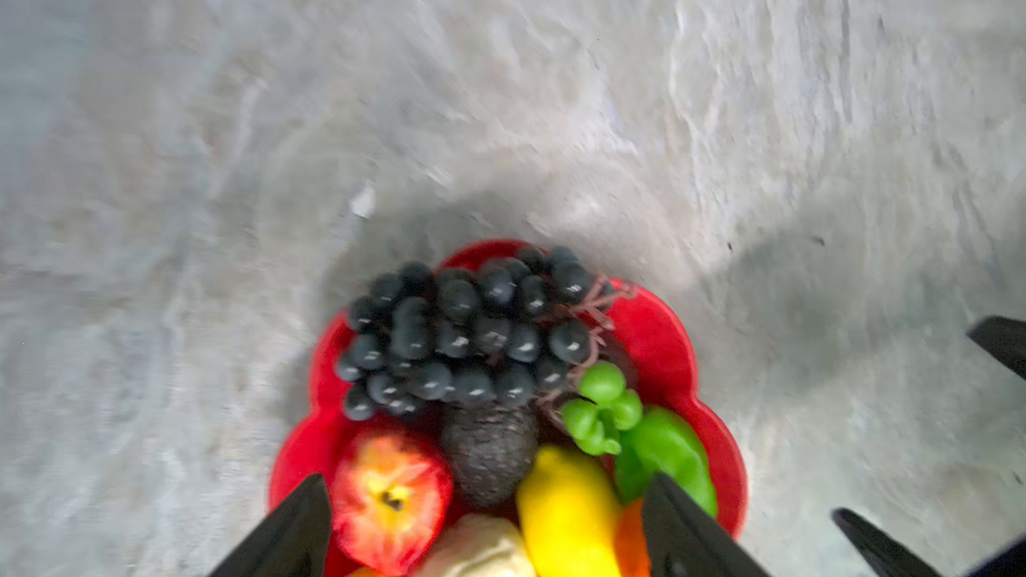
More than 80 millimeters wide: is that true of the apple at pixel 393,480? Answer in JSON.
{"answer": false}

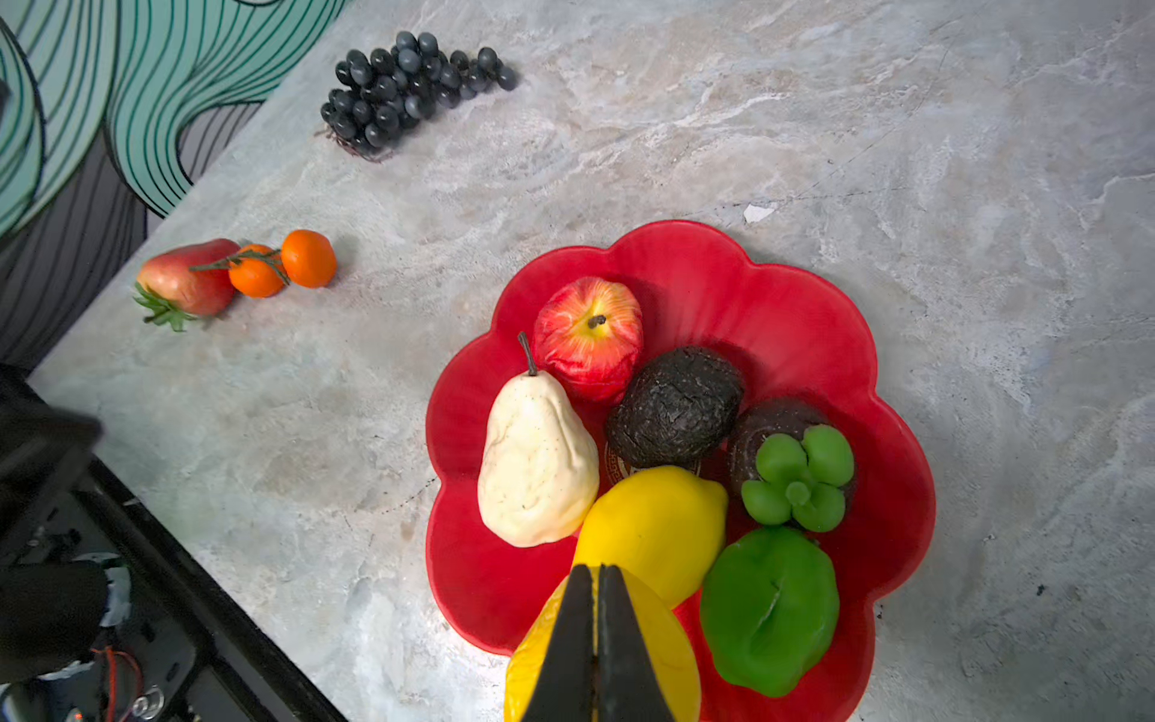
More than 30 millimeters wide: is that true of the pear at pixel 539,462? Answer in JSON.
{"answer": true}

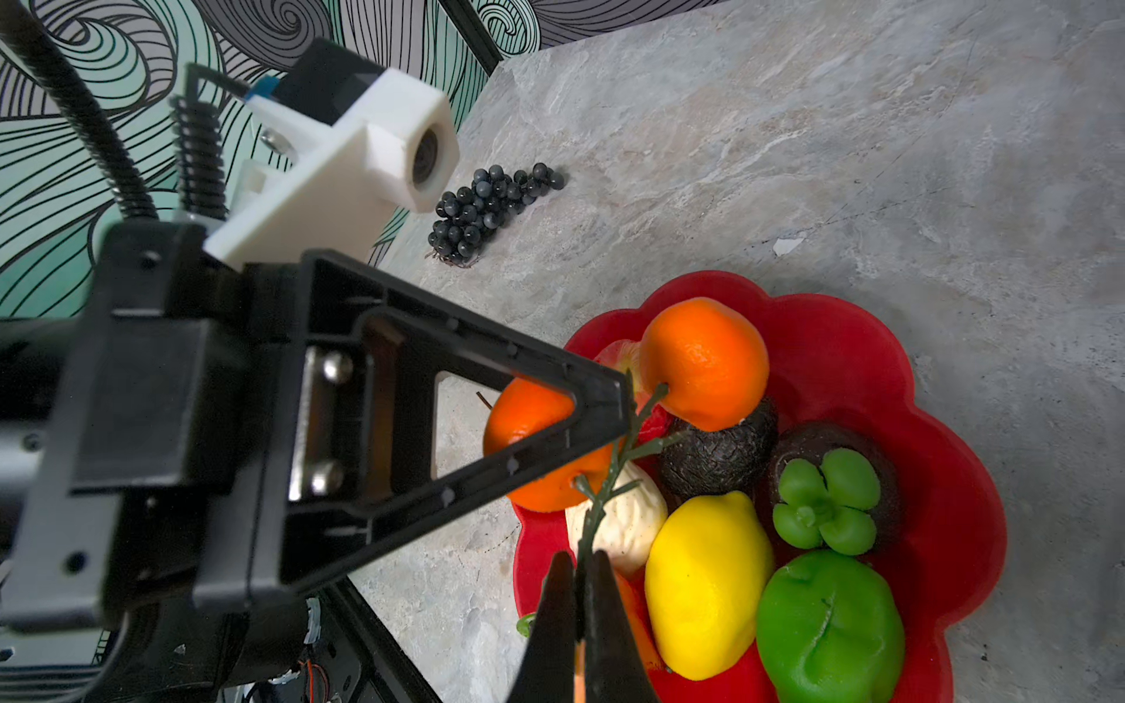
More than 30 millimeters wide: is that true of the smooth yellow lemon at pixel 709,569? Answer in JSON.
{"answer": true}

